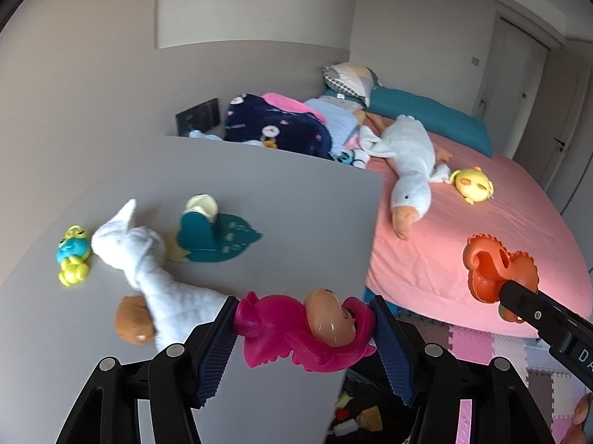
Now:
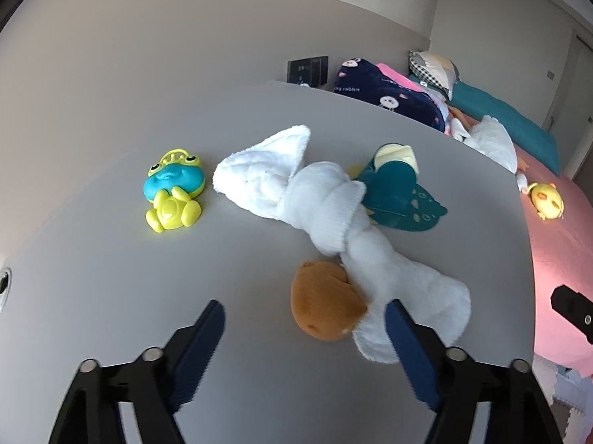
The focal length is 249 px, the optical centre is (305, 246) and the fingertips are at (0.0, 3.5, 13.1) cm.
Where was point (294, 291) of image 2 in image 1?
[116, 314]
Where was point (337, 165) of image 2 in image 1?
[139, 230]
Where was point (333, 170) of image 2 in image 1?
[135, 235]
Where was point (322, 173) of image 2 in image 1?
[128, 239]
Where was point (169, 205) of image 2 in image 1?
[70, 268]
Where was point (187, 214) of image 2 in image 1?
[80, 272]
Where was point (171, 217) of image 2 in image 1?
[72, 275]
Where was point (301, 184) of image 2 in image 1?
[121, 247]
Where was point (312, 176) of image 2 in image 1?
[122, 242]
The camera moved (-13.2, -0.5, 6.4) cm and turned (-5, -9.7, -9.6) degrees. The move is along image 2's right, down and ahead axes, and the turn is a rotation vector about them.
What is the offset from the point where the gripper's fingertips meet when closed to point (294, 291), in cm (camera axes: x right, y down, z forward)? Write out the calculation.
Same point in image 1: (116, 314)
Lens distortion: too large to triangulate
Depth by eye ≈ 12.5 cm
Right of the camera = (x − centre x) × depth ÷ focal length = (294 − 305) × 12.5 ÷ 249 = -0.6 cm
Down from the camera = (y − centre y) × depth ÷ focal length = (291 − 246) × 12.5 ÷ 249 = 2.3 cm
From the fingertips = (right, down, depth) − fingertips = (-0.6, 2.3, 12.5) − (0.0, 3.5, 13.1) = (-0.6, -1.2, -0.6) cm
If I closed now, would that point be between the fingertips? maybe
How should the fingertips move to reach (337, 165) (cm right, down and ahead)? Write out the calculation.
Same point in image 1: (139, 230)
Lens distortion: too large to triangulate
Depth by eye ≈ 14.8 cm
Right of the camera ≈ 1.9 cm
Down from the camera ≈ -5.0 cm
From the fingertips = (right, down, depth) − fingertips = (1.9, -5.0, 14.8) − (0.0, 3.5, 13.1) = (1.9, -8.5, 1.7) cm
If I closed now, would that point be between the fingertips? no
